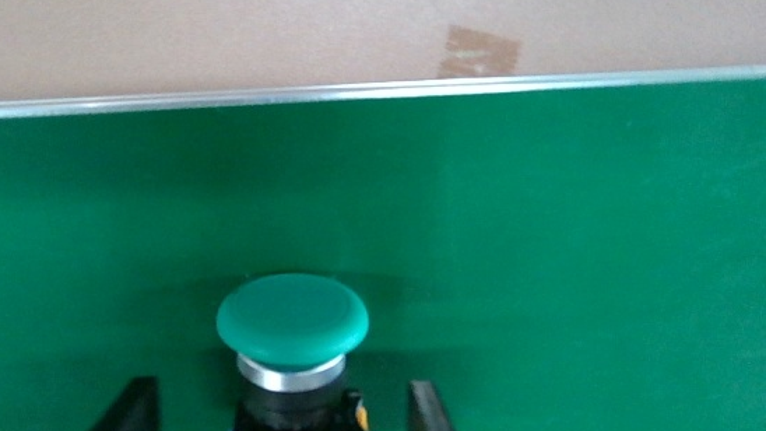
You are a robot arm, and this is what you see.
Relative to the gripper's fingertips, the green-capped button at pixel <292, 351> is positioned 3 mm right, 27 mm up and 28 mm back.
